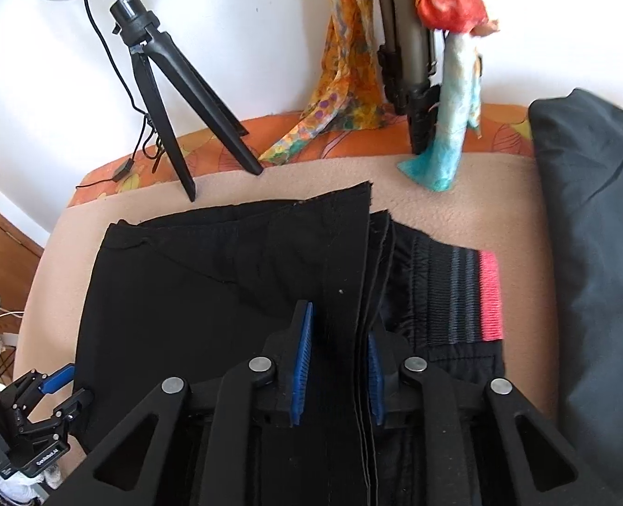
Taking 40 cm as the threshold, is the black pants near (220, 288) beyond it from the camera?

No

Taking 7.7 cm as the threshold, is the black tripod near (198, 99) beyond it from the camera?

Yes

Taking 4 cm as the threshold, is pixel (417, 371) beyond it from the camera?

Yes

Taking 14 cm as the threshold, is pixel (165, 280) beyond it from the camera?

Yes

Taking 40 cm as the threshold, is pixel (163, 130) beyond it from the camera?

No

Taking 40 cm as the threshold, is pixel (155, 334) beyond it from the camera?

No

